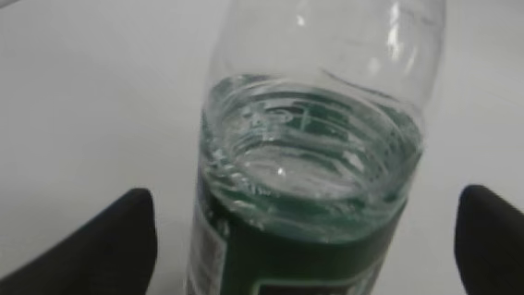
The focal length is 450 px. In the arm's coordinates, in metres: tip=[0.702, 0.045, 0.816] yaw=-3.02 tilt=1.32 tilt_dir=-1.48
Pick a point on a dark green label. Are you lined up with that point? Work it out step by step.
Dark green label: pixel (305, 277)
Going straight down, the gripper lands at: (306, 220)
Offset right in the picture ≈ 0.000 m
Offset up in the picture ≈ -0.015 m
Picture right, in the arm's axes = (cos(yaw), sin(yaw)) = (cos(-3.02), sin(-3.02)) = (-0.993, -0.121)
Picture up, in the arm's axes = (-sin(yaw), cos(yaw)) = (0.121, -0.993)
Move = offset right × picture right + offset up × picture up = 0.000 × (-0.993, -0.121) + (-0.015) × (0.121, -0.993) = (-0.002, 0.015) m
Target = tip + move = (0.702, 0.045) + (-0.002, 0.015) = (0.700, 0.060) m
Distance to move = √((-0.002)² + 0.015²) = 0.015 m
Lined up (within 0.02 m)? 0.015 < 0.02, so yes
